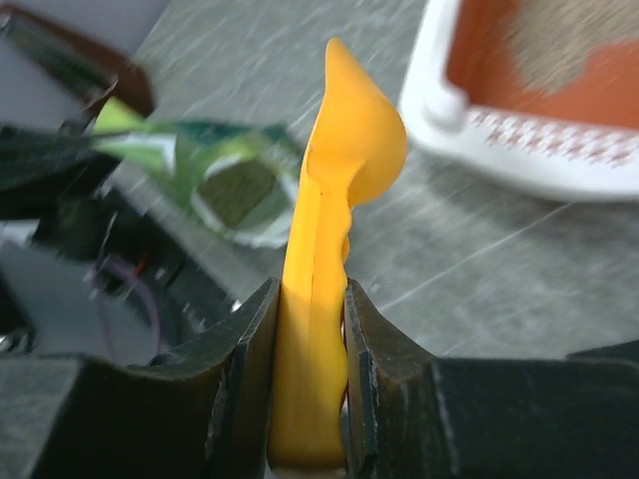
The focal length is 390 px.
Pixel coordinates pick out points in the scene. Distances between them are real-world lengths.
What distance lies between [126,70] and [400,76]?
44.3 centimetres

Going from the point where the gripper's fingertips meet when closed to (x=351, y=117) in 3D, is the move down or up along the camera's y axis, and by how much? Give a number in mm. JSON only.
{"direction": "up", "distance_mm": 71}

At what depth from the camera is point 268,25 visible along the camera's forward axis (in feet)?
1.946

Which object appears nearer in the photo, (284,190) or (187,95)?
(284,190)

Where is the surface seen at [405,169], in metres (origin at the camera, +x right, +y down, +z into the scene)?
(0.097, -0.084, 0.483)

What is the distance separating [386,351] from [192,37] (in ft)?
2.322

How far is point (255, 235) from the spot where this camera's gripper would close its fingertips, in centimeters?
19.6

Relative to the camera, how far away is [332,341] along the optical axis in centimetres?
11.9

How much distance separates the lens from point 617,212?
399 millimetres

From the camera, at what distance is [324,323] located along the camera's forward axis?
0.401ft

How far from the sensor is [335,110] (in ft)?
0.557

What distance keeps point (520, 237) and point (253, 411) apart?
41.1 centimetres

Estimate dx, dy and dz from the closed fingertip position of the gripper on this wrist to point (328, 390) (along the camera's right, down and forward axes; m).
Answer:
(0.006, 0.025, -0.039)

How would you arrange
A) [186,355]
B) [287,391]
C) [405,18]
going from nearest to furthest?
[186,355] → [287,391] → [405,18]

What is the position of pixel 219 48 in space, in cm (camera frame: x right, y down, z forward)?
(-17.1, -30.1, 62.0)

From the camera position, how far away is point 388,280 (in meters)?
0.468

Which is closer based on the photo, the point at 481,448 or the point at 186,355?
the point at 481,448

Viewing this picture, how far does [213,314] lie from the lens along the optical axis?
1.778ft

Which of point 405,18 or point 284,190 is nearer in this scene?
point 284,190

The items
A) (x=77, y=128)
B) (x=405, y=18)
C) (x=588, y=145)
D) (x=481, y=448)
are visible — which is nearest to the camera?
(x=481, y=448)

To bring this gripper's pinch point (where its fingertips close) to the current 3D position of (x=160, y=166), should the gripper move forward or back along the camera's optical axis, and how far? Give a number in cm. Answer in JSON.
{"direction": "forward", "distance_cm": 12.9}

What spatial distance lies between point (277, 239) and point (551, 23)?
1.317 ft

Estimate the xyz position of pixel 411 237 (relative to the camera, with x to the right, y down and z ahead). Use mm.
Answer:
(101, -1, 467)

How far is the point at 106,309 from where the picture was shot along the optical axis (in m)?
0.608

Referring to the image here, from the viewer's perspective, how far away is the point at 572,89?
424 millimetres

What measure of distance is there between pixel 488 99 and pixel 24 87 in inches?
28.02

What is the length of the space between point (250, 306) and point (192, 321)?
0.482 m
